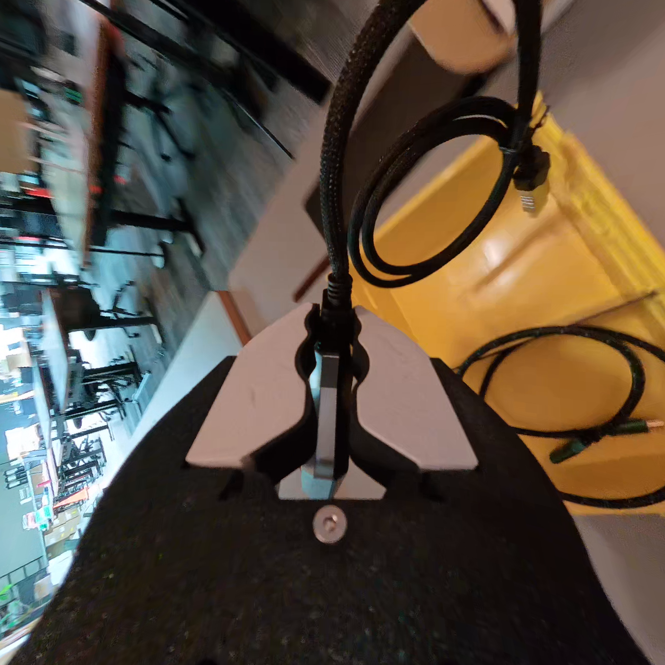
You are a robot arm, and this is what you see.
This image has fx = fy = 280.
Measured from the camera, the surface at 612,114 is 9 inches away.
Taking depth into account, the surface at 307,645 and the surface at 41,195 are 153 inches apart.
The distance between the camera and the surface at 241,238 comes out to 70 inches.
Straight-line distance, the surface at 205,30 to the surface at 241,238: 45 inches.
